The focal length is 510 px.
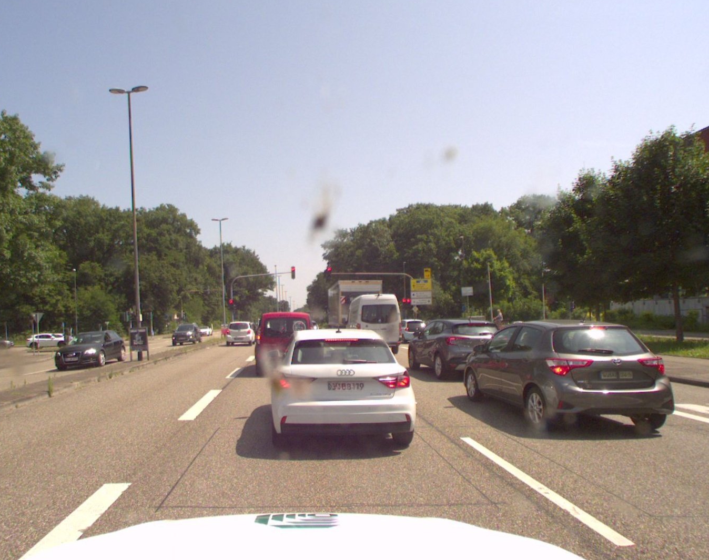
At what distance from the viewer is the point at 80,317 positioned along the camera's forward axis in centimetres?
7059

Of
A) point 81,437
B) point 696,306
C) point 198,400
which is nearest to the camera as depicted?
point 81,437

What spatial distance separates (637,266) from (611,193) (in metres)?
3.19

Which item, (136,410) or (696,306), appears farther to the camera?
(696,306)

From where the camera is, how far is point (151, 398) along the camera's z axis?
9.70 meters

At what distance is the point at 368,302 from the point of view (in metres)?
22.4

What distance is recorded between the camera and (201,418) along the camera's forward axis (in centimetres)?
757

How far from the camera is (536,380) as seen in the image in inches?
286

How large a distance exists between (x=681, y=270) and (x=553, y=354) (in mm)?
16079

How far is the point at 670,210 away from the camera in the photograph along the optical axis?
20889mm

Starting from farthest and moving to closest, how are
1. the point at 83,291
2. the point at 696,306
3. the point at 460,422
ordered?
the point at 83,291, the point at 696,306, the point at 460,422

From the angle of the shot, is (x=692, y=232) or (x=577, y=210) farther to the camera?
(x=577, y=210)

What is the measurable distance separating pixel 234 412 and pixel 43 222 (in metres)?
39.0

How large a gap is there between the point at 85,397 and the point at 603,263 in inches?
834

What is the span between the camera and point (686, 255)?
20.5m

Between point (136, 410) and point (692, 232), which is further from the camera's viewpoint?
point (692, 232)

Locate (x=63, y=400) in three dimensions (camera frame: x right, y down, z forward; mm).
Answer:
(-5766, 2337, 9233)

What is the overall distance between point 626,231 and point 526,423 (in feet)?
57.6

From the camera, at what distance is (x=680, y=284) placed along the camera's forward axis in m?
21.7

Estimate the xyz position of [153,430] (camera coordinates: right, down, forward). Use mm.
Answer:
(-2838, 2083, 6691)

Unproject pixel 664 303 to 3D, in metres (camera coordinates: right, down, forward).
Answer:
(19.60, 1.71, 35.93)

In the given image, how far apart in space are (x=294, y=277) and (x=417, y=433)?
1701 inches

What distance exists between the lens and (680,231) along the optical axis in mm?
20516
